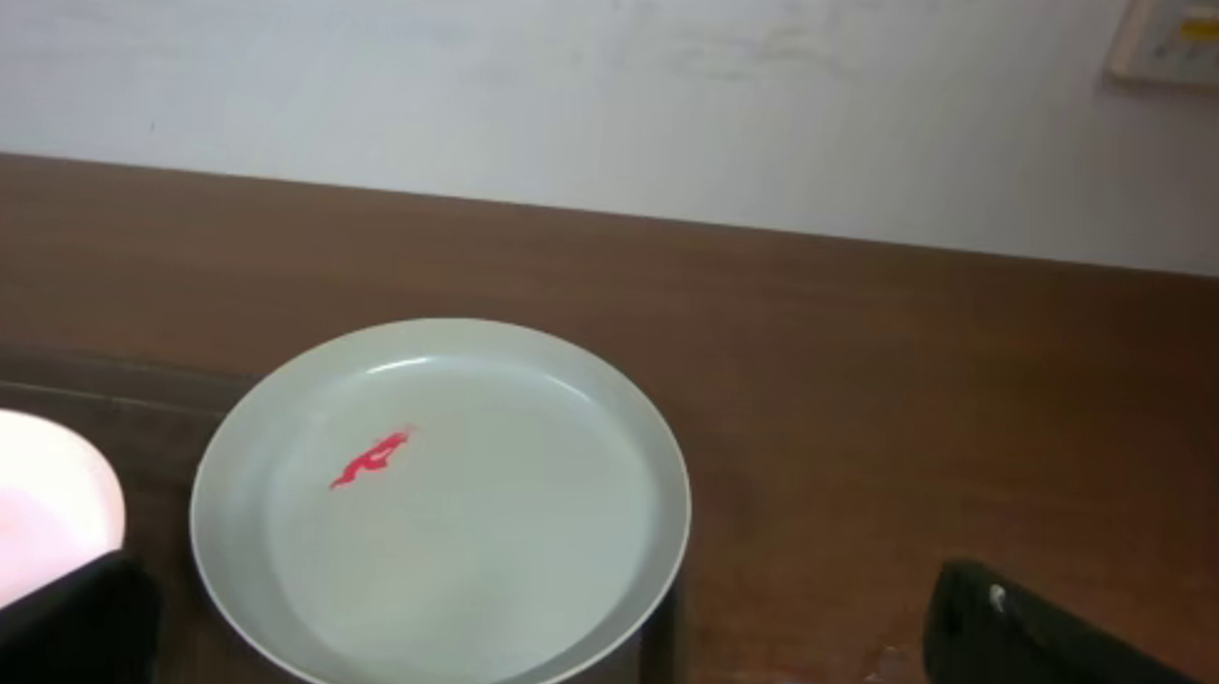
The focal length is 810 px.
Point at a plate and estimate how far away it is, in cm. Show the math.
Pixel: (441, 491)
Edges: (192, 513), (687, 513)
Size in pixels = 687 - 192 = 495 px
True size ~ 18.6 cm
Depth = focal length * true size / size in pixels = 810 * 18.6 / 495 = 30.4 cm
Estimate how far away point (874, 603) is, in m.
0.31
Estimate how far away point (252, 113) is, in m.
0.62
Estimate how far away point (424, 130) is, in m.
0.61
